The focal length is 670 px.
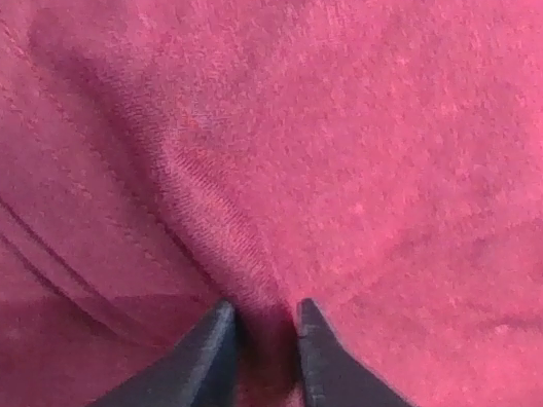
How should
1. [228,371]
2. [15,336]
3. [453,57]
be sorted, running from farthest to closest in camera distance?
[453,57] → [15,336] → [228,371]

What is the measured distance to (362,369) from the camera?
10.0 centimetres

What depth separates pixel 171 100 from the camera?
143mm

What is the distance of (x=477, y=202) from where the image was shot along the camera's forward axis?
0.186 m

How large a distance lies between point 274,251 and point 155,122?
4.1 centimetres

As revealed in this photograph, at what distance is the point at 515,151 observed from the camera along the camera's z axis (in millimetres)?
187

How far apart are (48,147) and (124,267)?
31mm

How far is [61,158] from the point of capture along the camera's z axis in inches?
5.55

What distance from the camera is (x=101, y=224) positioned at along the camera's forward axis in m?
0.146

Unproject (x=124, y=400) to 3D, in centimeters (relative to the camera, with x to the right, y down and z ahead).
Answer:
(-2.0, 2.6, 8.9)

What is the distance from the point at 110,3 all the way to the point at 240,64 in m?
0.030

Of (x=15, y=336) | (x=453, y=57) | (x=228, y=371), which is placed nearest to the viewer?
(x=228, y=371)

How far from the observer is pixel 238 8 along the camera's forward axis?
15.4cm

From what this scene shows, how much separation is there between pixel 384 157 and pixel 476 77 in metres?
0.036

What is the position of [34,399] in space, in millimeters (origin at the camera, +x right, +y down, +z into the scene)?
(-53, 44, 150)

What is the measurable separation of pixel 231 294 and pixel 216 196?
2.2 cm

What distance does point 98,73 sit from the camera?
0.140 meters

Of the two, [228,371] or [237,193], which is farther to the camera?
[237,193]

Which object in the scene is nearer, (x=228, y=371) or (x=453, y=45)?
(x=228, y=371)

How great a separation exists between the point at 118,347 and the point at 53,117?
5.5cm

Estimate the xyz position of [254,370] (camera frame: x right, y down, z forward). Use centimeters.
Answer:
(-0.4, 3.8, 15.2)

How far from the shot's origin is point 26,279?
0.477 feet

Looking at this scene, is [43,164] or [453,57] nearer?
[43,164]
